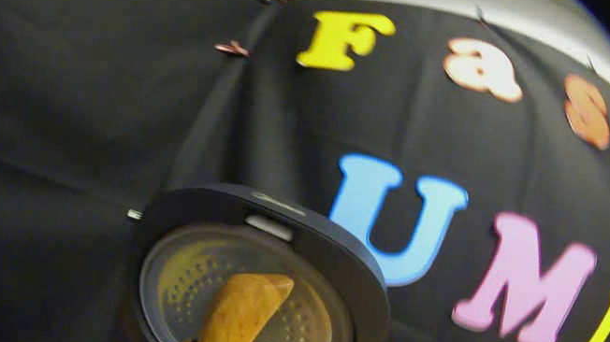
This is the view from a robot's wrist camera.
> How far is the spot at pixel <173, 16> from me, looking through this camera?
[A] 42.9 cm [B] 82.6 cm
B
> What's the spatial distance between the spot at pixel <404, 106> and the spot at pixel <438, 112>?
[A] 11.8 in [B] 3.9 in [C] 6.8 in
B
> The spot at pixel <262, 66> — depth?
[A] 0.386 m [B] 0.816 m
B
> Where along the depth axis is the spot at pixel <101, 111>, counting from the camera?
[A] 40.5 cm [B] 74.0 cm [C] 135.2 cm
B
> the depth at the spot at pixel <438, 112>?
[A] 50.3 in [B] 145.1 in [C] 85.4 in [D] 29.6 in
D
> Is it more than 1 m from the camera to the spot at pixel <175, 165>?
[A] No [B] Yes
A
